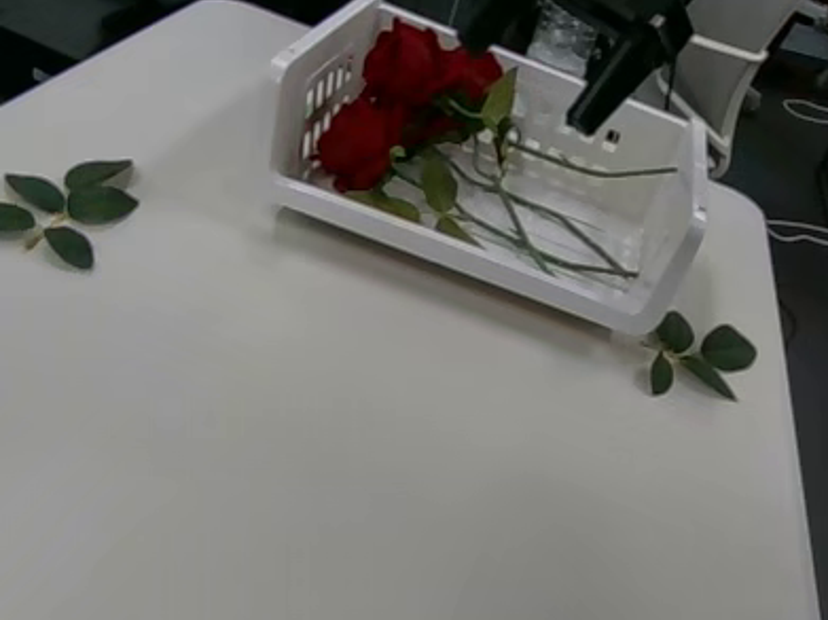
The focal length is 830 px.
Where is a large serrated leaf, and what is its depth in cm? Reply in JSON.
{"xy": [41, 193], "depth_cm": 62.2}
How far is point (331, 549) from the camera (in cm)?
47.7
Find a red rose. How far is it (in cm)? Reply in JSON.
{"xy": [361, 140], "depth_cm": 71.1}
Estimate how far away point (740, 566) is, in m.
0.565
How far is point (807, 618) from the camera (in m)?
0.548
